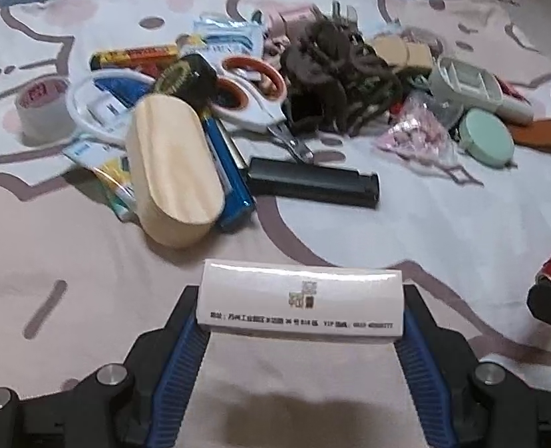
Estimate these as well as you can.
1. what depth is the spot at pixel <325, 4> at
The spot at pixel <325, 4> appears at a camera distance of 0.382 meters.
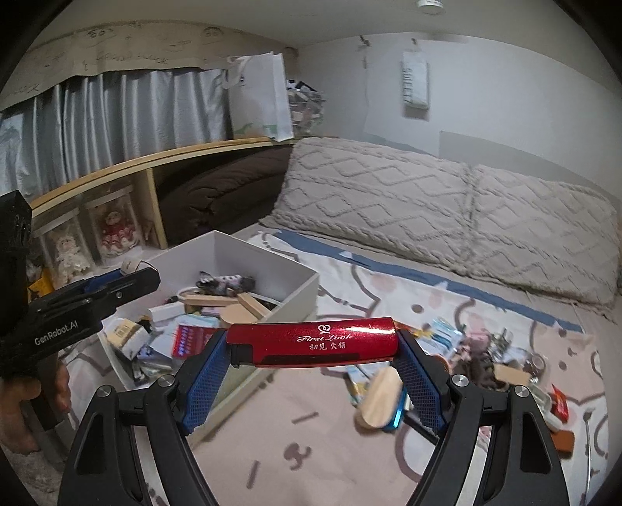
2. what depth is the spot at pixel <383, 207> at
The spot at pixel <383, 207> appears at a camera distance of 0.677 meters.
